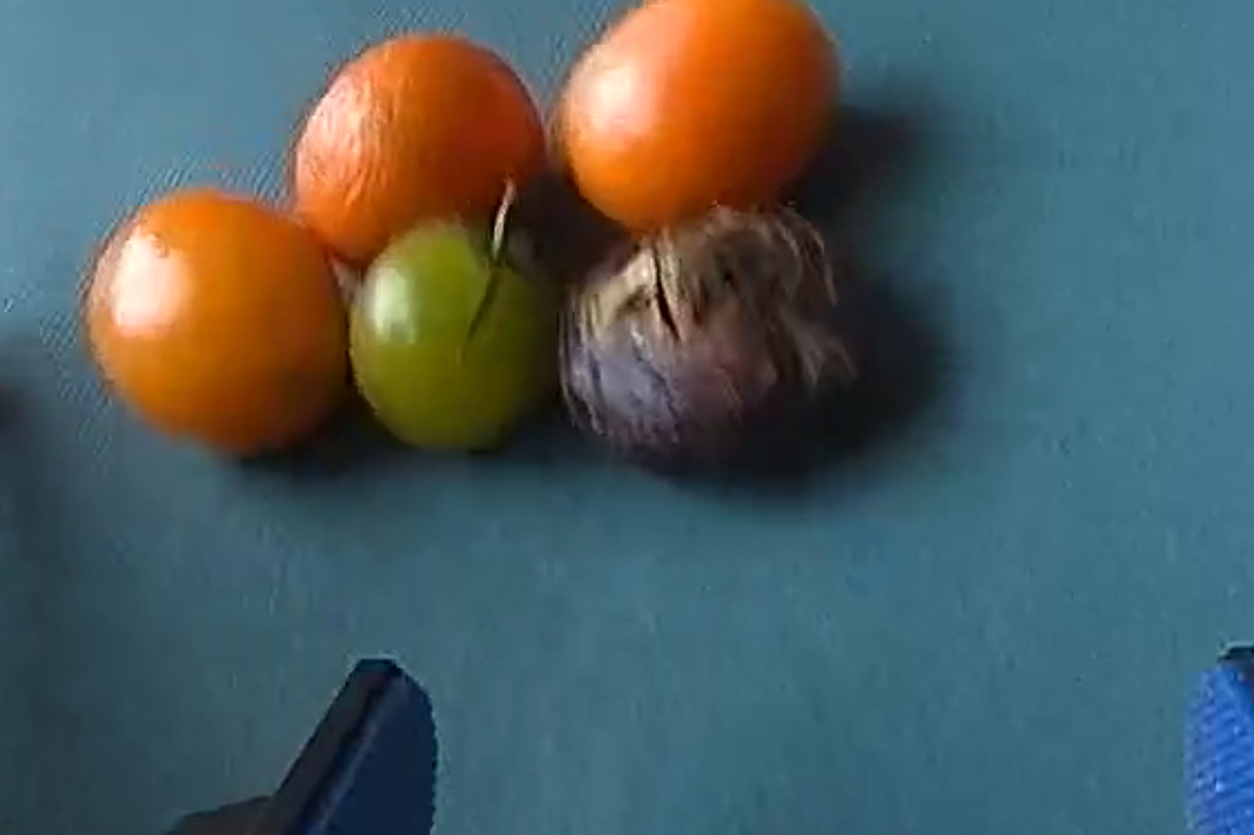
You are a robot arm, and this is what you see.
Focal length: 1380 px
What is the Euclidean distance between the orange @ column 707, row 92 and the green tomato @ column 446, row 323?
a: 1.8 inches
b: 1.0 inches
a
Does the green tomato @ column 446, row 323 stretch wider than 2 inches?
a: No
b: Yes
a
